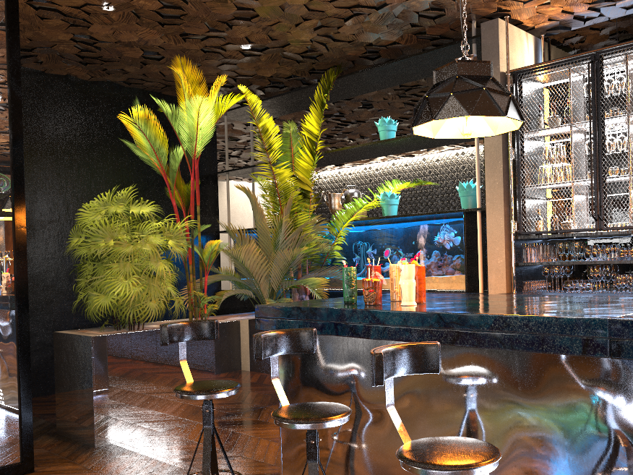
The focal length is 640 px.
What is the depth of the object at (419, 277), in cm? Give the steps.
Edges: (417, 252), (423, 303)
True size ≈ 27.3 cm
Size in pixels = √((423 − 417)² + (303 − 252)²) = 51 px
Distance = focal length × true size ÷ size in pixels = 640 × 27.3 ÷ 51 = 342.6 cm
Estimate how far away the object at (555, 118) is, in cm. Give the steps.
Edges: (553, 105), (553, 128)
True size ≈ 21.1 cm
Size in pixels = 128 − 105 = 23 px
Distance = focal length × true size ÷ size in pixels = 640 × 21.1 ÷ 23 = 587.1 cm
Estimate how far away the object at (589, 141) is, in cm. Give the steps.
Edges: (588, 125), (587, 154)
True size ≈ 25.7 cm
Size in pixels = √((588 − 587)² + (154 − 125)²) = 29 px
Distance = focal length × true size ÷ size in pixels = 640 × 25.7 ÷ 29 = 567.2 cm
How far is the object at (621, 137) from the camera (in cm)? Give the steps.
Edges: (622, 122), (619, 152)
True size ≈ 24.7 cm
Size in pixels = √((622 − 619)² + (152 − 122)²) = 30 px
Distance = focal length × true size ÷ size in pixels = 640 × 24.7 ÷ 30 = 526.9 cm
